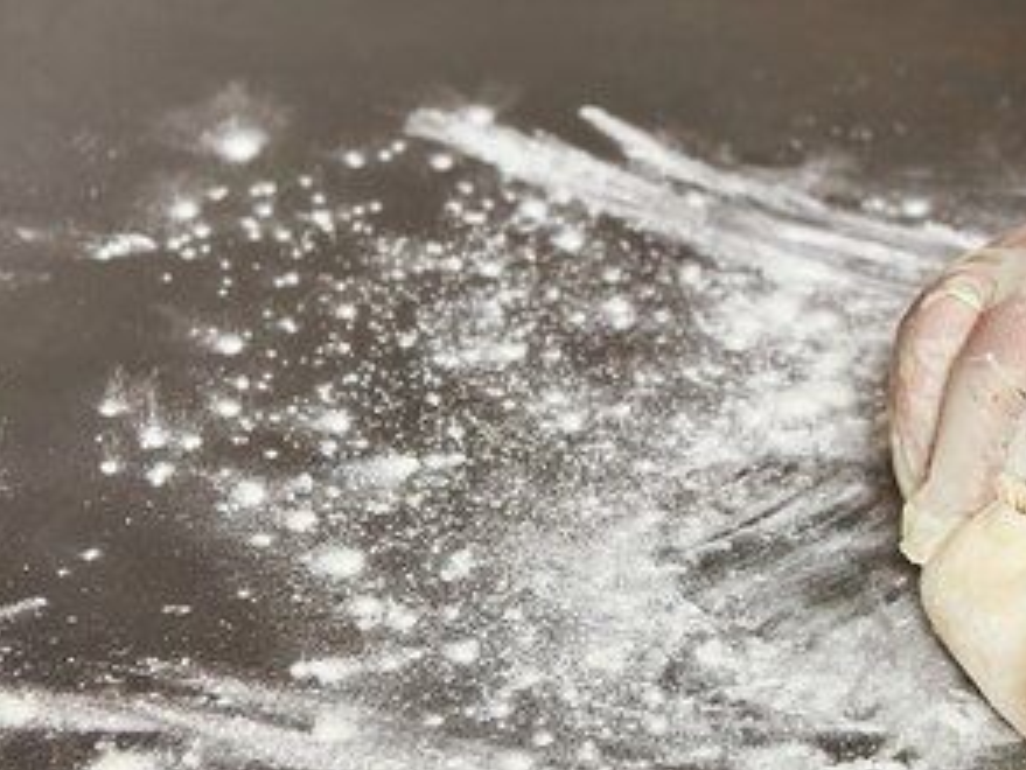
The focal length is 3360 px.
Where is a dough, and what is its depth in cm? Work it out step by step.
Pixel: (1013, 600)
Endpoints: (1006, 719), (1024, 488)
Apparent size = √((1024 - 1006)² + (719 - 488)²) = 232 px
Actual size ≈ 6.9 cm
Distance from the camera = focal length · actual size / apparent size = 3360 · 6.9 / 232 = 99.9 cm
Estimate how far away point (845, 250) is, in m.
1.160
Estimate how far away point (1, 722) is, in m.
0.954
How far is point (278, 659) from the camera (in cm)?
98.1
